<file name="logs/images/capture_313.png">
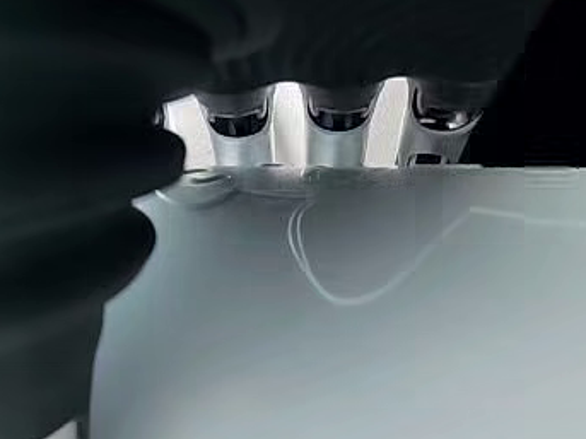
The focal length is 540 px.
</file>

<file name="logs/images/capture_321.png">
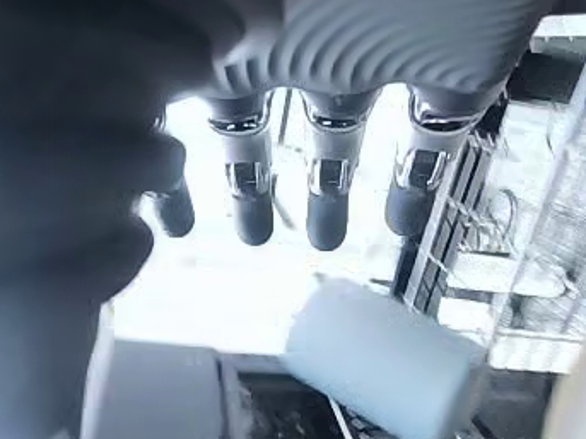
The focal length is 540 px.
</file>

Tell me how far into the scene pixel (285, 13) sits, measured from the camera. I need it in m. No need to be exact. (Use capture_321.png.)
0.08
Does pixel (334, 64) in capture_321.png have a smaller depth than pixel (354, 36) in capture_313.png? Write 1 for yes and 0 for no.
0
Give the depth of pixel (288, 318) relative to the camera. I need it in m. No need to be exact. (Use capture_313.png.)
0.09
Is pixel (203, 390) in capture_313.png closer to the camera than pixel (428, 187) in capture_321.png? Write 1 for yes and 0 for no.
1
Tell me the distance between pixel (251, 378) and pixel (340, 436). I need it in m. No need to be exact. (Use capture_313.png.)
0.02
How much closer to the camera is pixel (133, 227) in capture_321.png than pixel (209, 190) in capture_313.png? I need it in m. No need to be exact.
0.05
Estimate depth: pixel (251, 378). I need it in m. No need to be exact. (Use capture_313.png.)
0.09
